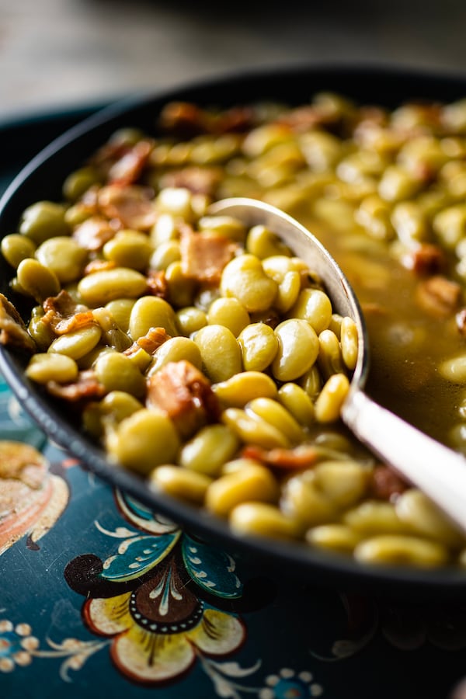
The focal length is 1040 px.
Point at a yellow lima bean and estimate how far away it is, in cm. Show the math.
Location: (401, 551)
Endpoints: (354, 549), (447, 554)
Apparent size = √((447 - 354)² + (554 - 549)²) = 93 px
Actual size ≈ 2.2 cm
Distance = focal length × actual size / apparent size = 1040 × 2.2 / 93 = 24.6 cm
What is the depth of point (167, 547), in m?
0.29
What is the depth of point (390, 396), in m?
0.31
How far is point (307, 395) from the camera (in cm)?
29.2
